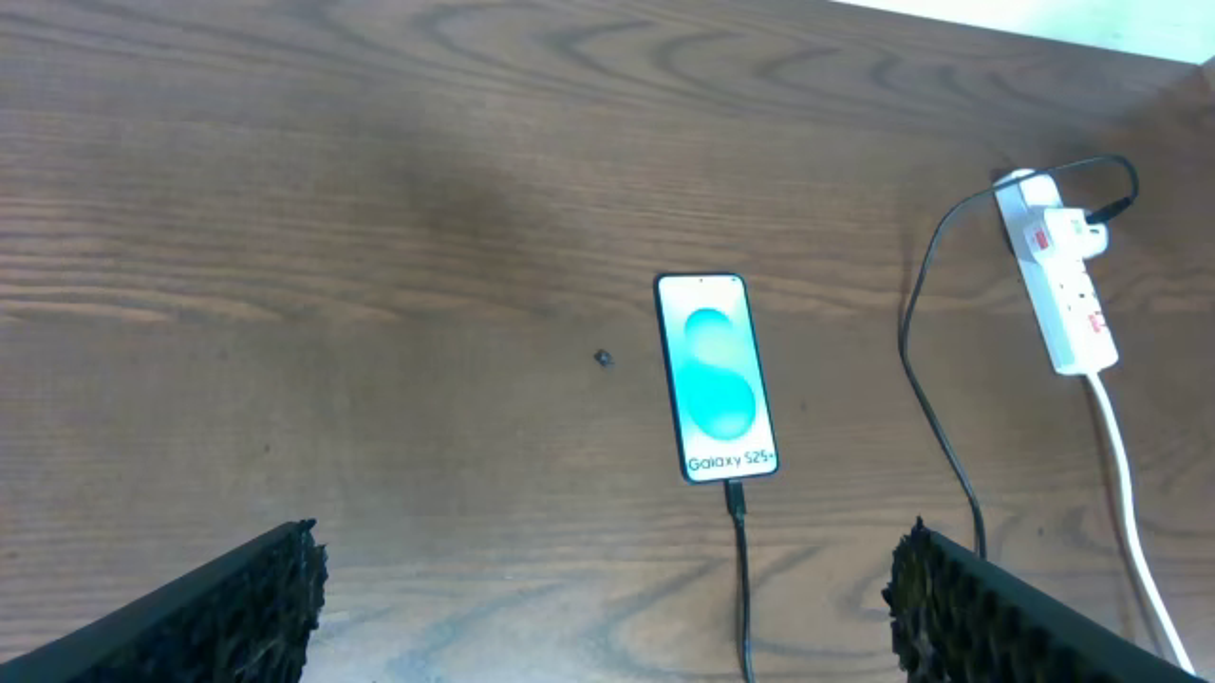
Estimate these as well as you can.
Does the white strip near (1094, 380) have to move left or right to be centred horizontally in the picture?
Left.
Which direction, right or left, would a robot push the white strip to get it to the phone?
Left.
